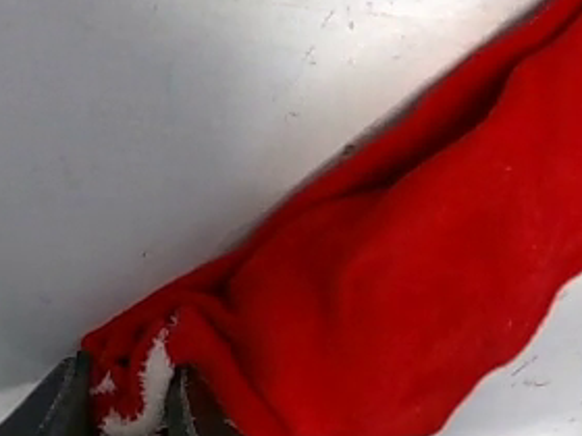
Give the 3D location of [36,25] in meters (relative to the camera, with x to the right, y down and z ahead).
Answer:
(-0.033, -0.025, 0.105)

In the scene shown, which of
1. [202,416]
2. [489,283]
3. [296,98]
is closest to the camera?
[202,416]

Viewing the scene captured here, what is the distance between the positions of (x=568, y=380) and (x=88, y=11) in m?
0.212

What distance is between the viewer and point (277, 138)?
140 mm

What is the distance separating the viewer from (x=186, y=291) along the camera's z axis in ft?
0.488

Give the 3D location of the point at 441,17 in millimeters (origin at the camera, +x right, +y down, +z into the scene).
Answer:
(24, -33, 143)

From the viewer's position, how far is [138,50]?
0.116 metres

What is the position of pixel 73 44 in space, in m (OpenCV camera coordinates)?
(-0.030, -0.024, 0.110)

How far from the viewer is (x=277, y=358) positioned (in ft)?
0.510

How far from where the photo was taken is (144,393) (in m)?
0.145

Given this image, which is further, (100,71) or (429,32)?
(429,32)

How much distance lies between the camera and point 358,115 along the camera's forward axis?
0.147 metres

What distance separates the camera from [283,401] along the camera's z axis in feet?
0.523

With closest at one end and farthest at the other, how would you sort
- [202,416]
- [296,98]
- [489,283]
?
[202,416] → [296,98] → [489,283]

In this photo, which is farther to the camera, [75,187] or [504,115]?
[504,115]

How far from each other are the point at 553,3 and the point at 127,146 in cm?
8.1

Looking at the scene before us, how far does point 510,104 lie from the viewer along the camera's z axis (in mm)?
154

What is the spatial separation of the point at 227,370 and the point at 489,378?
112 mm

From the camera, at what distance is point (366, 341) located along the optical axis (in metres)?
0.162

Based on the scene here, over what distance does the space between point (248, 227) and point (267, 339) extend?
0.071ft

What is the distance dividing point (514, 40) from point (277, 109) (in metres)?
0.046

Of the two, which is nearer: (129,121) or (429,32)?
(129,121)

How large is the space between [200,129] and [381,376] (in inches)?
2.67
